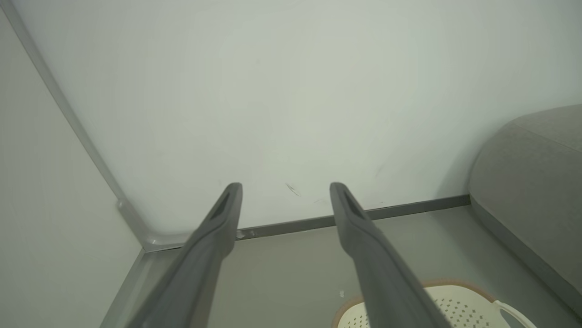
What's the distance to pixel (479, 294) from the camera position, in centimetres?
36.2 centimetres
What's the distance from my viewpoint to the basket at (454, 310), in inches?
15.4 inches
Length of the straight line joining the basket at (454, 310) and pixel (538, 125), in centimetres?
43.5 centimetres
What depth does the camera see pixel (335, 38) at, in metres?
0.468 metres
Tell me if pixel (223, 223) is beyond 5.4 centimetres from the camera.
yes
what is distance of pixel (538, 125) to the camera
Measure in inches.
18.1 inches
